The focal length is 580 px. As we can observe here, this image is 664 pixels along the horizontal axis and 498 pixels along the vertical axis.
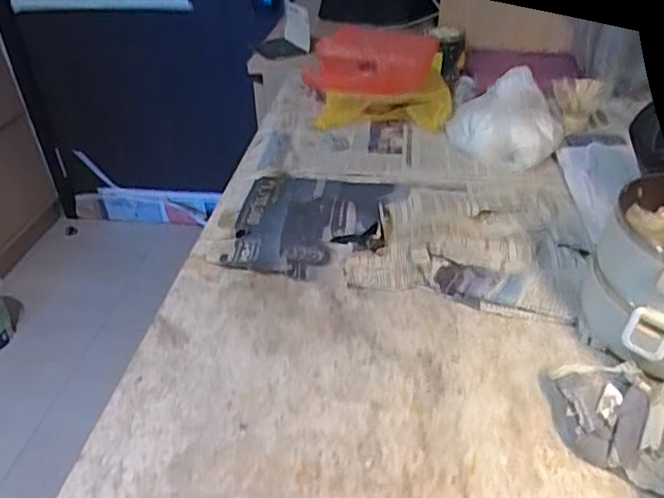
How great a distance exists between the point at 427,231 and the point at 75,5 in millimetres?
1425

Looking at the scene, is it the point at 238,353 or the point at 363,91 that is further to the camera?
the point at 363,91

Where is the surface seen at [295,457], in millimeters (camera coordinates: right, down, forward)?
(-26, 149, 412)

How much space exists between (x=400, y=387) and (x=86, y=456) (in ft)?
0.792

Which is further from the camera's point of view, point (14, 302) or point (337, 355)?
point (14, 302)

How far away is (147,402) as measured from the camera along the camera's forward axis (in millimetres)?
457

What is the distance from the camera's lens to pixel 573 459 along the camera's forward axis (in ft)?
1.333

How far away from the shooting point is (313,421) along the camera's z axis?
0.438 metres

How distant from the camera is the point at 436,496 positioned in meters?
0.387

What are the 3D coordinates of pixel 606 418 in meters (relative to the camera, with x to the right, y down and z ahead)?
(0.197, 0.122, 0.414)

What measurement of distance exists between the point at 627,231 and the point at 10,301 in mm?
1888

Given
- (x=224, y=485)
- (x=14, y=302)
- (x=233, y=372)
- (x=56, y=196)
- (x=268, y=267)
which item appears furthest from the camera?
(x=56, y=196)

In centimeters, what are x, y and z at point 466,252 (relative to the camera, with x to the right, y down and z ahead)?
(13.0, 0.3, 55.7)

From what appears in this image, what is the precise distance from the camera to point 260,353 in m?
0.492

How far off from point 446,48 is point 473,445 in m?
0.631

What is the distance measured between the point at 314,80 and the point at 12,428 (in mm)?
1225

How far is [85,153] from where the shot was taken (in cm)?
211.7

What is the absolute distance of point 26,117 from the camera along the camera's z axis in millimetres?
2457

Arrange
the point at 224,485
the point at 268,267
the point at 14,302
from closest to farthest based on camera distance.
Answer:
the point at 224,485 < the point at 268,267 < the point at 14,302

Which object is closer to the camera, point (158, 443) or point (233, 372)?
point (158, 443)

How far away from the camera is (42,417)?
1.477m

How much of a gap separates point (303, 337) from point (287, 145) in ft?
1.084

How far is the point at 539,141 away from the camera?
68.6 centimetres
